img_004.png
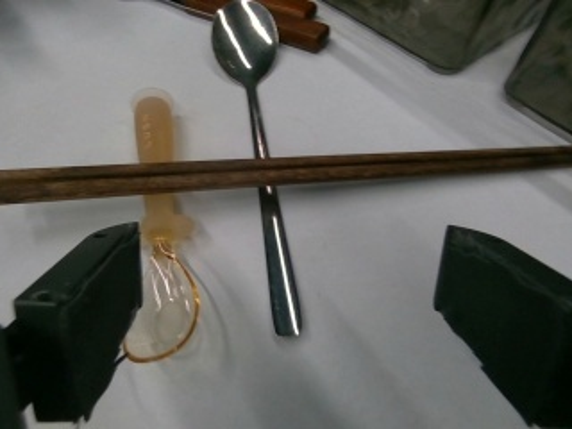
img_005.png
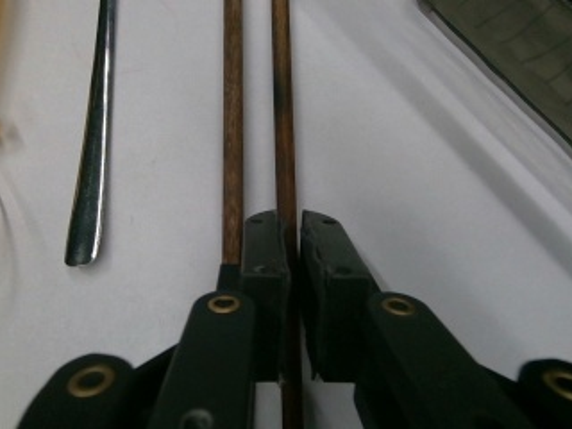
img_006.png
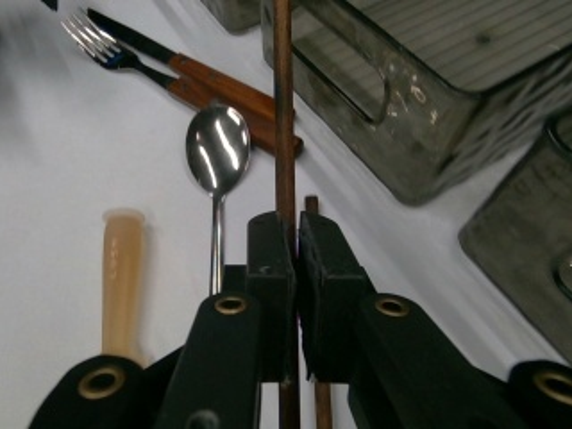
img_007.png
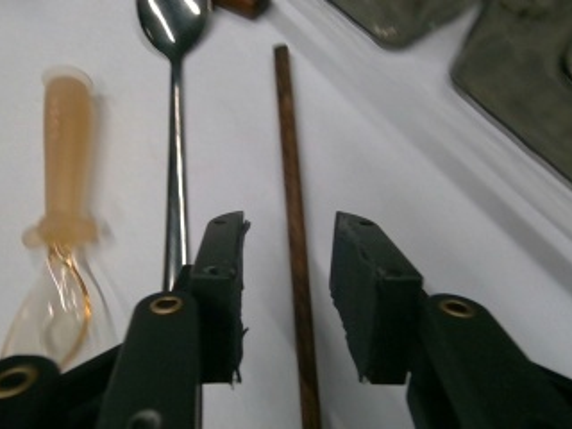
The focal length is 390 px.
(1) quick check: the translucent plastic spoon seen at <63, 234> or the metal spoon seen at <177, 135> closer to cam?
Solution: the translucent plastic spoon
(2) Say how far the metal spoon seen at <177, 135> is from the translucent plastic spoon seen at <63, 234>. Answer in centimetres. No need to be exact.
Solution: 6 cm
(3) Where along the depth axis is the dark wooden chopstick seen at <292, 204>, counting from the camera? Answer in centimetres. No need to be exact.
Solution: 15 cm
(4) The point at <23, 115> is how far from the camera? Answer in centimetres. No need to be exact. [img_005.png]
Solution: 12 cm
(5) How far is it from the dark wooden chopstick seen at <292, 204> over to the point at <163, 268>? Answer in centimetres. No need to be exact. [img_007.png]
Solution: 5 cm
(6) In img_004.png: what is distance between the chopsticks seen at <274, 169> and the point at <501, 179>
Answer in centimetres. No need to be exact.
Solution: 9 cm
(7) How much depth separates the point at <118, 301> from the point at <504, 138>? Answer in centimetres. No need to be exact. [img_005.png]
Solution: 3 cm
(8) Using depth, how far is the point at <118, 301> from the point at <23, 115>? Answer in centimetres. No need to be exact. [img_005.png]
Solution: 7 cm
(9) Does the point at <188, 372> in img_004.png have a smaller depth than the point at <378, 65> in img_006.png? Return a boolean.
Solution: true
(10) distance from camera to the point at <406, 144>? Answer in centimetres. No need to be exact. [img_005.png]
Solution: 13 cm
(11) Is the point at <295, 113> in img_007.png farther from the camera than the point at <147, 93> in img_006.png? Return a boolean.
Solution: false
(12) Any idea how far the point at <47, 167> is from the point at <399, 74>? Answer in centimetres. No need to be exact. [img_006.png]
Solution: 20 cm
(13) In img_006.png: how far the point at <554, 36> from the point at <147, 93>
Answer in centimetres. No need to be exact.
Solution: 27 cm
